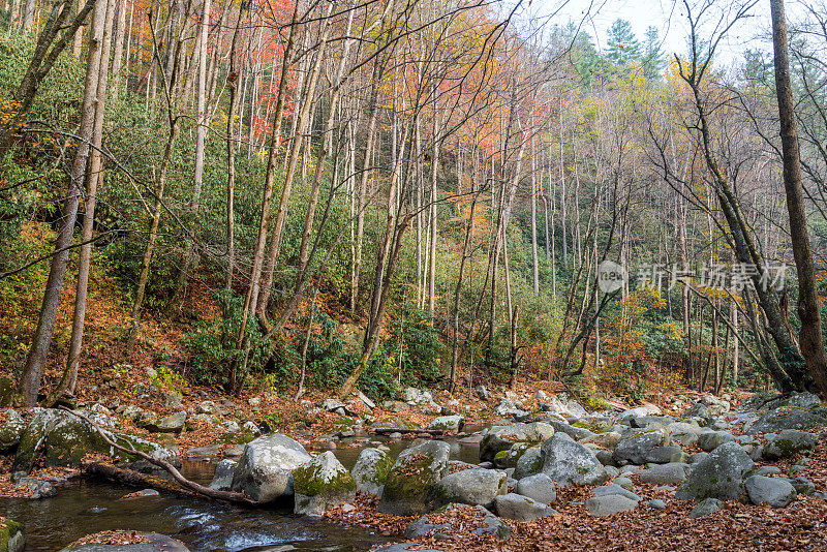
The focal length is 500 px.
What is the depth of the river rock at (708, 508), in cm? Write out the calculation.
Edge pixels: (689, 516), (722, 501)
Physical size ≈ 30.8 cm
Apparent size = √((722 − 689)² + (516 − 501)²) = 36 px
Distance = focal length × physical size ÷ apparent size = 500 × 30.8 ÷ 36 = 427.8 cm
